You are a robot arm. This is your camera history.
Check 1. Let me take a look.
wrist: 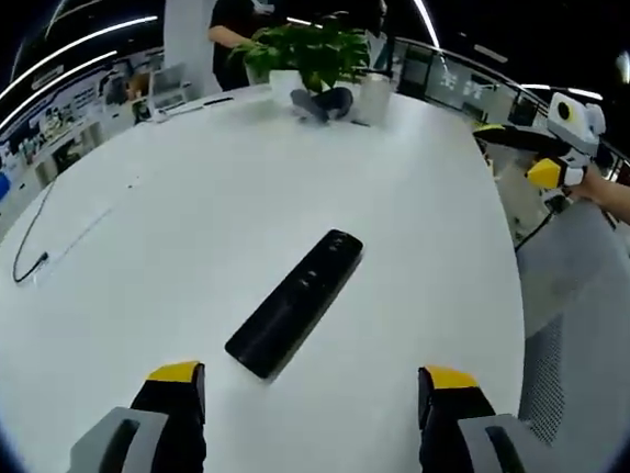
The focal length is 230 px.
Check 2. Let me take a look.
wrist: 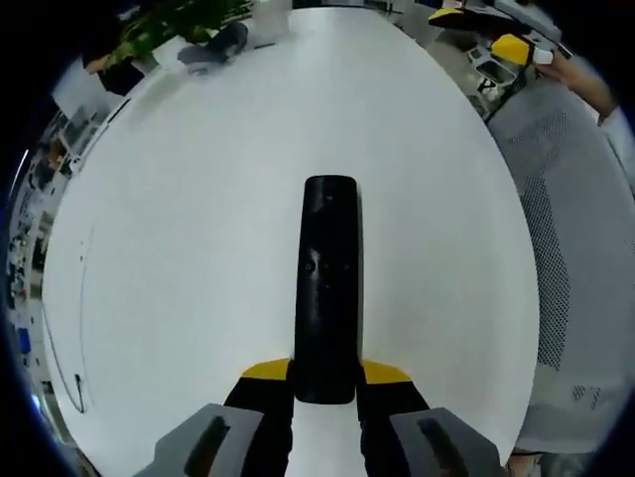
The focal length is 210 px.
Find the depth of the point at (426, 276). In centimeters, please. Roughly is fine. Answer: 14
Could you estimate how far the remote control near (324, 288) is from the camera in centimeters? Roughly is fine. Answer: 11
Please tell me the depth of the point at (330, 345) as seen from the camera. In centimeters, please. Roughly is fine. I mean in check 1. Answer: 16
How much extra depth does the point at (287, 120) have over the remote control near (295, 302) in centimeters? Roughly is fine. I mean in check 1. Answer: 36
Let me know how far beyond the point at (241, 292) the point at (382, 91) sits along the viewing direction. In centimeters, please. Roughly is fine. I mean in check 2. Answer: 6
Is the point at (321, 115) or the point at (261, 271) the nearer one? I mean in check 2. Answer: point at (261, 271)
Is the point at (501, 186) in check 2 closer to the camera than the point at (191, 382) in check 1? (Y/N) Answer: N.
